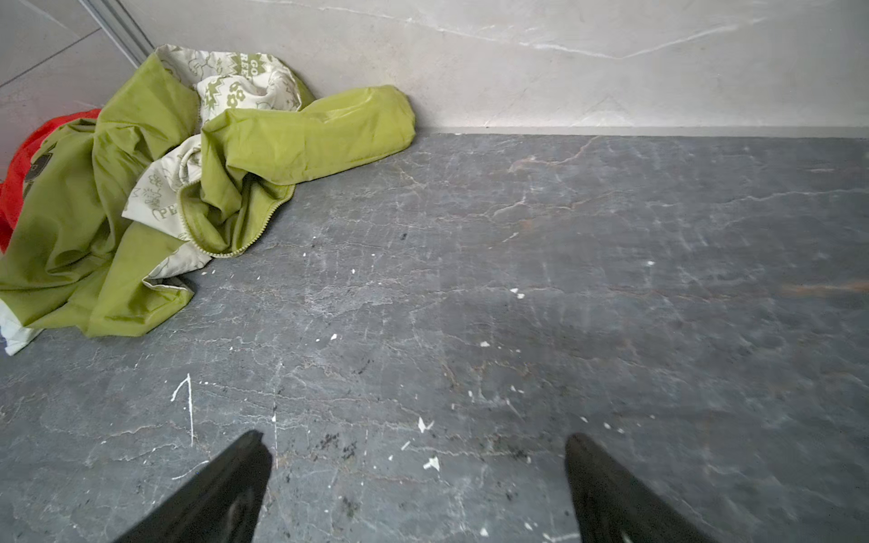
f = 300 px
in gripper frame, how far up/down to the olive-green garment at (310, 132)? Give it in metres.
It's 0.061 metres up in the gripper's frame.
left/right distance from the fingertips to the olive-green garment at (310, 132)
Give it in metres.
Just about 0.124 metres left.
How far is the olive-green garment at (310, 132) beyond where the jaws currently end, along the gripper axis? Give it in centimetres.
Close to 33.9 centimetres.
